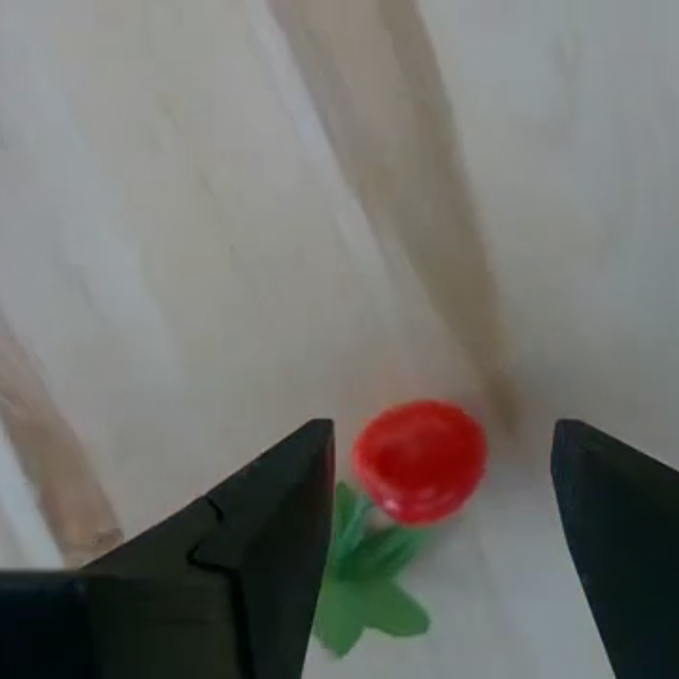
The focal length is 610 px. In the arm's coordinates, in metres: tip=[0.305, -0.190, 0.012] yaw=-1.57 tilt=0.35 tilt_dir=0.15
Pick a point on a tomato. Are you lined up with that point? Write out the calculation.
Tomato: at (419, 446)
Where the gripper would land: (456, 446)
Gap right in the picture ≈ -0.007 m
Gap up in the picture ≈ 0.000 m
Picture right, in the arm's axes = (cos(yaw), sin(yaw)) = (cos(-1.57), sin(-1.57)) = (0.001, -1.000)
Picture up, in the arm's axes = (-sin(yaw), cos(yaw)) = (1.000, 0.001)
Move = gap right × picture right + gap up × picture up = -0.007 × (0.001, -1.000) + 0.000 × (1.000, 0.001) = (0.000, 0.007) m
New position = tip + move = (0.305, -0.190) + (0.000, 0.007) = (0.305, -0.183) m
Length of the move = √(0.000² + 0.007²) = 0.007 m
Lined up (within 0.02 m)? 0.007 < 0.02, so yes
